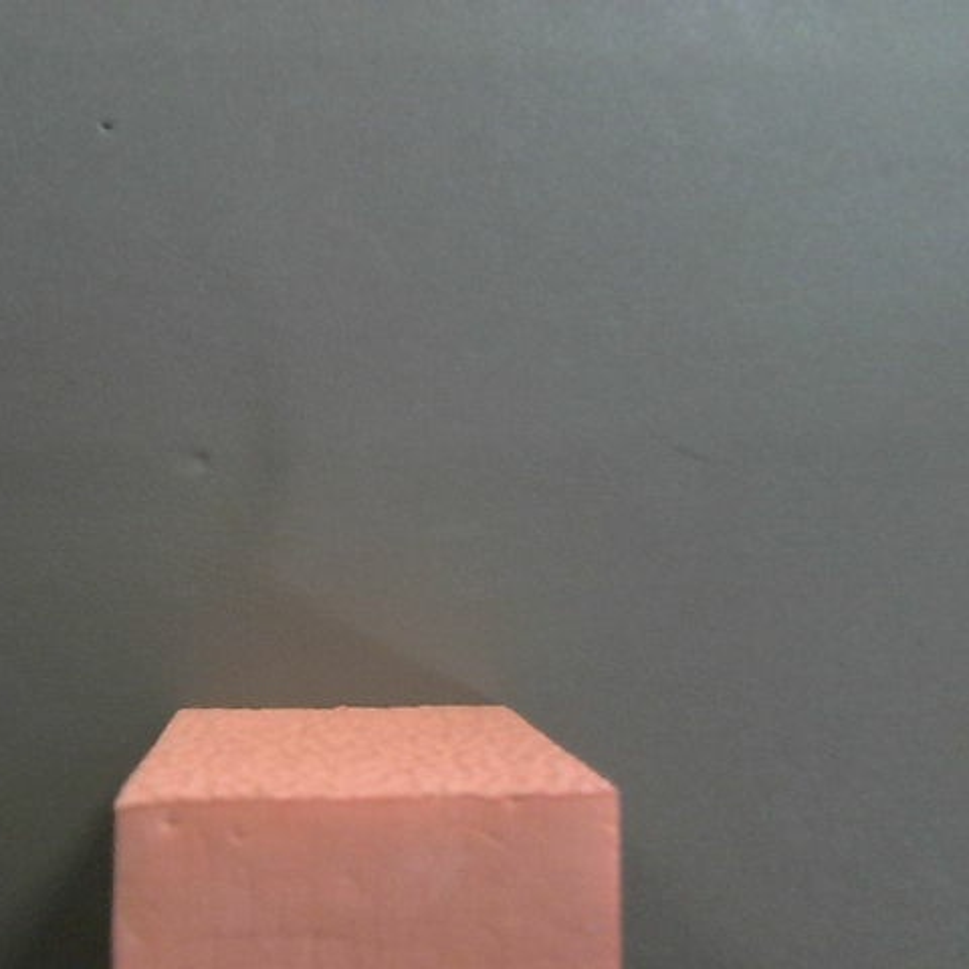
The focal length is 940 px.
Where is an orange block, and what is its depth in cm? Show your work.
Position in the image: (366, 848)
Edges: (114, 837), (620, 837)
Span in pixels = 620 - 114 = 506 px
Real span ≈ 6.2 cm
Distance = focal length * real span / span in pixels = 940 * 6.2 / 506 = 11.5 cm
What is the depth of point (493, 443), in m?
0.179
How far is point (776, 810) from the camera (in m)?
0.179
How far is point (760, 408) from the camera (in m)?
0.185
